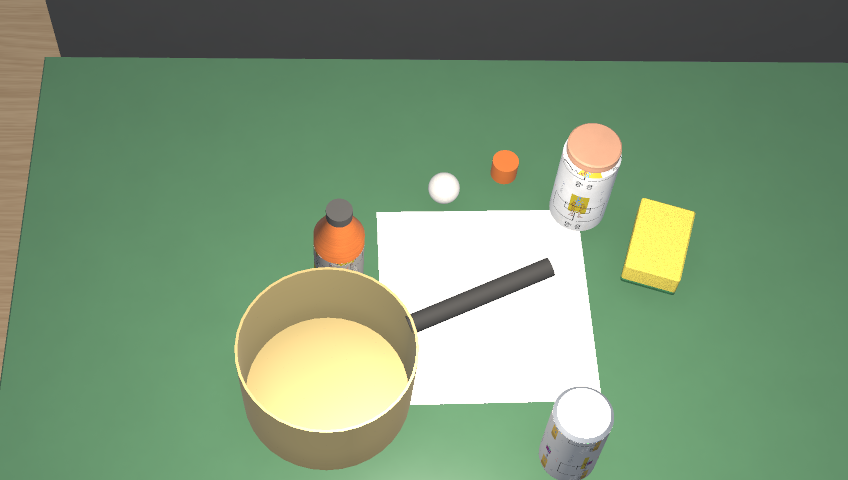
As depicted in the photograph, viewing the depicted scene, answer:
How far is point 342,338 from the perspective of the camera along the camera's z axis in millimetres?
1580

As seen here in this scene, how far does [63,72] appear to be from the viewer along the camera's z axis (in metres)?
1.76

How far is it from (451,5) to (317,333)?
549mm

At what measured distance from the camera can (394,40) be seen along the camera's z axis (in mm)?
1929

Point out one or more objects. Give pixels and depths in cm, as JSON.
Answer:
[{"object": "bottle", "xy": [339, 238], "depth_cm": 149.3}, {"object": "can", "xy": [576, 433], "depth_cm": 140.8}]

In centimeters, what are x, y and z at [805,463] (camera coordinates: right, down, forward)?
(43.9, 25.7, 153.7)

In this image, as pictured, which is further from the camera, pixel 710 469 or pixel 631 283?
pixel 631 283

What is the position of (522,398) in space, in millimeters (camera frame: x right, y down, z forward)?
(115, 185, 1558)

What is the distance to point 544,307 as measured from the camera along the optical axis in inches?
63.87

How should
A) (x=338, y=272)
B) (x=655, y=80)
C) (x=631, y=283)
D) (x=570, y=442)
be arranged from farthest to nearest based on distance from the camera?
(x=655, y=80)
(x=631, y=283)
(x=338, y=272)
(x=570, y=442)

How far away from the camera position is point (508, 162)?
5.561 ft

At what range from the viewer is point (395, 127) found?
1.75m

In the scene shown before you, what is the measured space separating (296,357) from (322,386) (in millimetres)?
48

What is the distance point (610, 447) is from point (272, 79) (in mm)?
660

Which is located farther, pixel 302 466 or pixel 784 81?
pixel 784 81

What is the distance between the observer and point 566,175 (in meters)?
1.60

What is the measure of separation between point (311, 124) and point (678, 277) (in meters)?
0.51

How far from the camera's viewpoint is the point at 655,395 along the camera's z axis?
1571 millimetres
